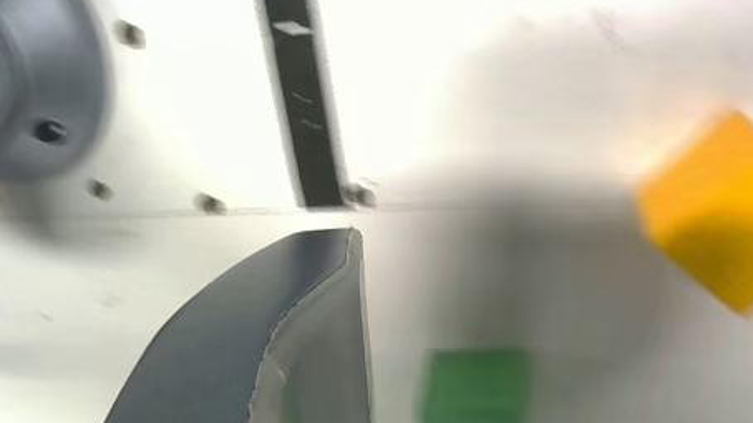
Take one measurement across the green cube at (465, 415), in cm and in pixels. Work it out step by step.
Actual size: about 4.0 cm
Opposite edges: (418, 415), (526, 415)
Apparent size = 526 - 418 = 108 px
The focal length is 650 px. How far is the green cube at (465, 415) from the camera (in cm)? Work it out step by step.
Depth = focal length * actual size / apparent size = 650 * 4.0 / 108 = 24.1 cm
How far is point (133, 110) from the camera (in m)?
0.254
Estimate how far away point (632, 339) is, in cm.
25.8
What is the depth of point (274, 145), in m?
0.248
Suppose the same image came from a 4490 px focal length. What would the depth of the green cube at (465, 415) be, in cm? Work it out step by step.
Depth = focal length * actual size / apparent size = 4490 * 4.0 / 108 = 166.3 cm
